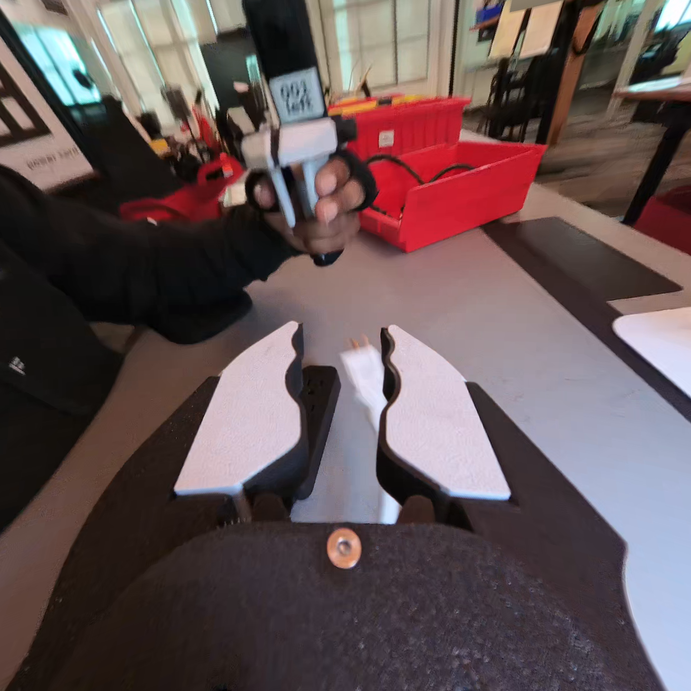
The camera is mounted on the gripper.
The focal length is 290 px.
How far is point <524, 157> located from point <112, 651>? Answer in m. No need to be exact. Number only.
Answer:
0.64
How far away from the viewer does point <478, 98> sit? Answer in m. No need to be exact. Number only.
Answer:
4.96
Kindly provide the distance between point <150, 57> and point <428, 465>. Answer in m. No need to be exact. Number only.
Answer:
7.78
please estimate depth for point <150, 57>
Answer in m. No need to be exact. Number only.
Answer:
5.00
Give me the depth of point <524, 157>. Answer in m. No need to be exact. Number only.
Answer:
0.47
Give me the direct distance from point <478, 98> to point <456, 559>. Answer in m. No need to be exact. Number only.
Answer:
6.89
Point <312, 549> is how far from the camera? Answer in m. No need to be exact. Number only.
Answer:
0.05
